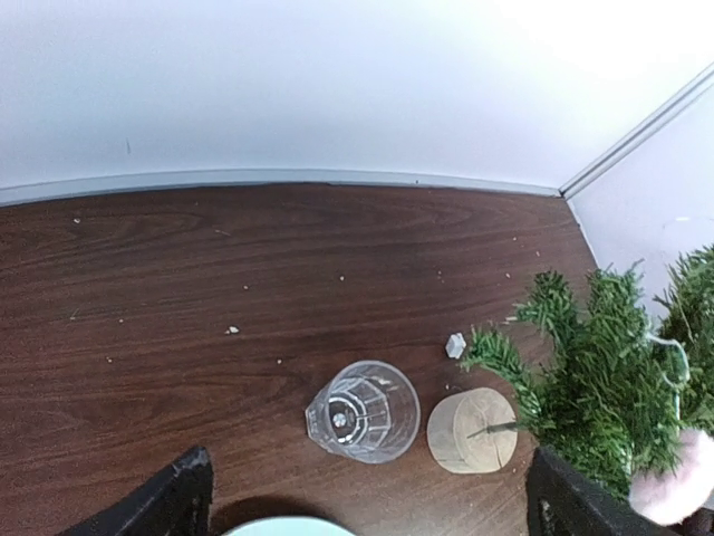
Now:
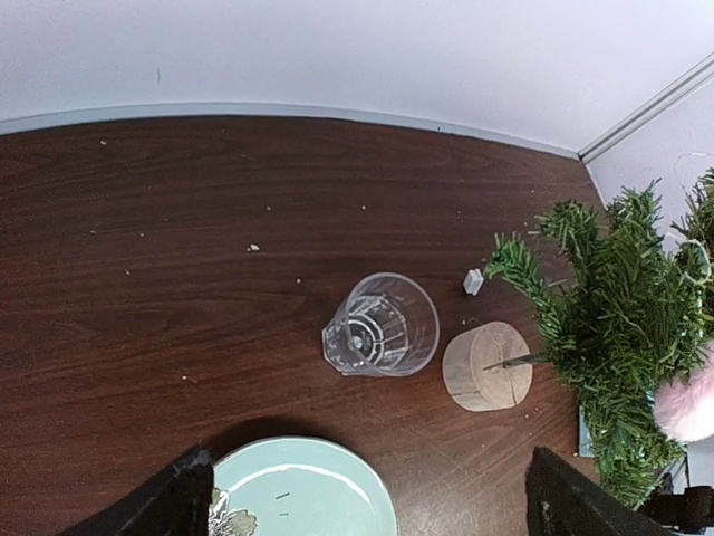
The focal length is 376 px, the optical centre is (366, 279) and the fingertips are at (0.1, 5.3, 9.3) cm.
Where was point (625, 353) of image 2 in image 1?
[605, 430]
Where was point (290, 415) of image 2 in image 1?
[279, 494]
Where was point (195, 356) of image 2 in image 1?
[183, 442]
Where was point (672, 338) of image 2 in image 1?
[647, 438]
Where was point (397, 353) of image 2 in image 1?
[380, 430]
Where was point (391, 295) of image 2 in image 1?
[371, 377]
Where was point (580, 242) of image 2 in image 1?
[559, 327]
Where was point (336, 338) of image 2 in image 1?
[319, 417]
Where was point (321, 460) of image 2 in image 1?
out of view
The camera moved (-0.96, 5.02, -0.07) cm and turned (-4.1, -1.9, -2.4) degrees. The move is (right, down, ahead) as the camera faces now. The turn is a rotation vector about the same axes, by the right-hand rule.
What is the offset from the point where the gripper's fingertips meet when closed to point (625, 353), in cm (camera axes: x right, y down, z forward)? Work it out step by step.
Match in image 1: (605, 430)
Lens distortion: too large to triangulate
Depth ≈ 20.3 cm
Right of the camera ≈ 16.9 cm
Down from the camera ≈ 4.8 cm
Offset = (right, down, depth) - fingertips = (16.9, 4.8, 20.3) - (0.1, 5.3, 9.3) = (16.8, -0.5, 11.0) cm
If I closed now, would that point be between the fingertips? no
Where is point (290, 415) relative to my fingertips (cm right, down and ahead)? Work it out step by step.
Match in image 1: (279, 494)
Lens distortion: too large to triangulate
Depth ≈ 32.0 cm
Right of the camera ≈ -6.9 cm
Down from the camera ≈ 12.3 cm
Offset = (right, down, depth) - fingertips = (-6.9, 12.3, 32.0) - (0.1, 5.3, 9.3) = (-7.0, 7.0, 22.7) cm
If I closed now, would that point be between the fingertips? no
